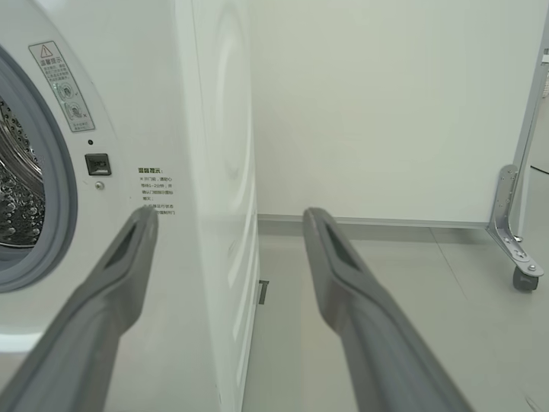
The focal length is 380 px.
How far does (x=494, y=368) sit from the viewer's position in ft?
2.348

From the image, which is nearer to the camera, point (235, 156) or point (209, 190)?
point (209, 190)

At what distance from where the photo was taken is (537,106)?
851mm

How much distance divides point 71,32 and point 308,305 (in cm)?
71.2

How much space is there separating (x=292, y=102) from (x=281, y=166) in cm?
16.6

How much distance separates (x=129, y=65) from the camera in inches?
10.18

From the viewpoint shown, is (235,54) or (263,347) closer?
(235,54)

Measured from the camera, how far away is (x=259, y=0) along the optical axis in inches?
29.99

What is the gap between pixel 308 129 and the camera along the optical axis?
0.904m

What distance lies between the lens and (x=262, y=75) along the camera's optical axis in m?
0.838

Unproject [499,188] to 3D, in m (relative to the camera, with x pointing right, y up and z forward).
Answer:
(0.522, 0.043, 0.955)

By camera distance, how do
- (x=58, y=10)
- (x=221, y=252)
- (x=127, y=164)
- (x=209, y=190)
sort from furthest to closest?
(x=221, y=252)
(x=209, y=190)
(x=127, y=164)
(x=58, y=10)

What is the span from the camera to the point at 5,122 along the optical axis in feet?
2.078

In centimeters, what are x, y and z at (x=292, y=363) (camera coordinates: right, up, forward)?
(3.1, -28.4, 70.2)

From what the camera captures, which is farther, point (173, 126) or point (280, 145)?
point (280, 145)

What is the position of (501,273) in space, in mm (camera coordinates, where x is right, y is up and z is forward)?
(522, -156, 957)

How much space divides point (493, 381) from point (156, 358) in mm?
585

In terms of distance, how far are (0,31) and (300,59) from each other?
2.136ft

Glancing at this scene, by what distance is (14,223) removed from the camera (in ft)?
1.727

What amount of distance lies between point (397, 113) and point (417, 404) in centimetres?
88.2

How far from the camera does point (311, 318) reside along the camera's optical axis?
0.800m

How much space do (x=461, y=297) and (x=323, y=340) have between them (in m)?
0.337

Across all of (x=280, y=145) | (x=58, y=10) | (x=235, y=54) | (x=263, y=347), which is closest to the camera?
(x=58, y=10)
